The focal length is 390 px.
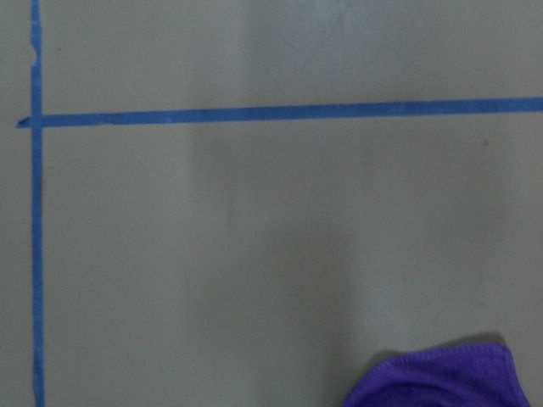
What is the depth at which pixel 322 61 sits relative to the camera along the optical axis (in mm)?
284

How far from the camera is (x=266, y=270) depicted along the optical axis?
29.6cm

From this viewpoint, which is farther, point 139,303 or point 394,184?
point 139,303

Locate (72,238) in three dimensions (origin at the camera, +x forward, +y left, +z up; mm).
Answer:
(316, 161, -29)

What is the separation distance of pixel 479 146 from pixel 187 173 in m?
0.212

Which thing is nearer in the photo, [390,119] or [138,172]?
[390,119]

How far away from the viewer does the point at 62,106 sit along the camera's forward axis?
313mm

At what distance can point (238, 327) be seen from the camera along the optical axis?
0.984 ft

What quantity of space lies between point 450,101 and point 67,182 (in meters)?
0.297

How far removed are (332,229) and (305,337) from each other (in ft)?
0.273

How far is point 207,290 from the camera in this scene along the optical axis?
0.992 ft

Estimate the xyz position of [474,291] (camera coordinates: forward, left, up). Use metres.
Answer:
(0.275, -0.142, -0.063)

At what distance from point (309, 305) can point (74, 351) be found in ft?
0.644

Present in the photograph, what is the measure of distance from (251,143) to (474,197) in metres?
0.163

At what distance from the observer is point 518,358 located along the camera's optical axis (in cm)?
27.3

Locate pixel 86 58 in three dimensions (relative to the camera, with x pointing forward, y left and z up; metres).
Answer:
(0.309, 0.146, 0.113)

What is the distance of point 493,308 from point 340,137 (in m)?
0.161

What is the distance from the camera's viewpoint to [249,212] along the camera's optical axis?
29.6 cm

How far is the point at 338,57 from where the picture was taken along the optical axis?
28.2 cm

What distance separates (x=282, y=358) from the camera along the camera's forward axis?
0.971 ft

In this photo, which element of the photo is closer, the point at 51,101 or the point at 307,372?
the point at 307,372
